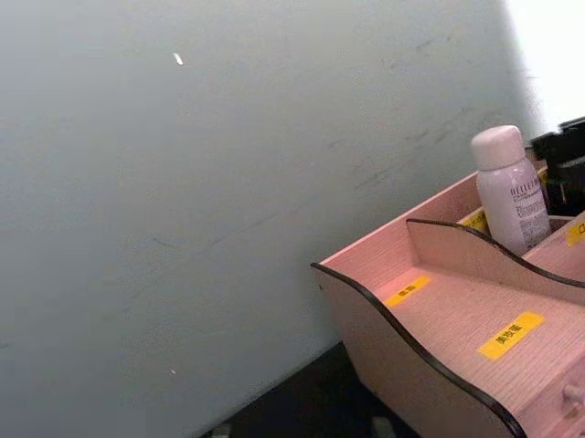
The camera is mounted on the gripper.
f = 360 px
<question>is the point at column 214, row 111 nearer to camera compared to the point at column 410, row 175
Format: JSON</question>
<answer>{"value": true}</answer>
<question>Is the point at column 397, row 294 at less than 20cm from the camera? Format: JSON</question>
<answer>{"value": false}</answer>
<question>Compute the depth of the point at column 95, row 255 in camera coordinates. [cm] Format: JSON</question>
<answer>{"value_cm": 34}</answer>
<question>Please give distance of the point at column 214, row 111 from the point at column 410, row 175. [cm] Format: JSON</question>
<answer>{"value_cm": 25}</answer>
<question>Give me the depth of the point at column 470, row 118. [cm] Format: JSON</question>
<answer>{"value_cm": 46}</answer>
